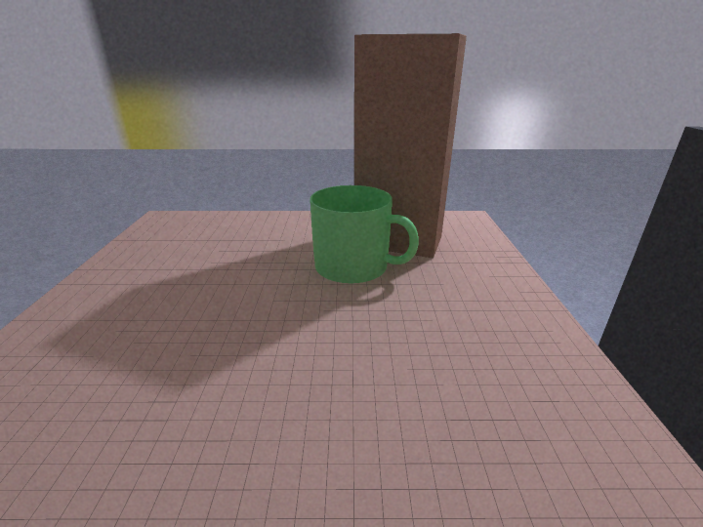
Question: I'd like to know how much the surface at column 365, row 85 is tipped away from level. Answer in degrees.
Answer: 90°

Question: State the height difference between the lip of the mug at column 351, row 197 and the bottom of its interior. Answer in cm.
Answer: 9 centimeters

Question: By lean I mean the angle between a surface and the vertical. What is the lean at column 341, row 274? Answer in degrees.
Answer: 3°

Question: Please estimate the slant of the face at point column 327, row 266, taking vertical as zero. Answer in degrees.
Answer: 2°

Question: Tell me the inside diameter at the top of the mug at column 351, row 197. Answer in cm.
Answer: 9 centimeters

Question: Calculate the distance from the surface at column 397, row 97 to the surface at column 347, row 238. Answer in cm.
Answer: 17 centimeters

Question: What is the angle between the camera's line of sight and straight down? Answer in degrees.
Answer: 61°

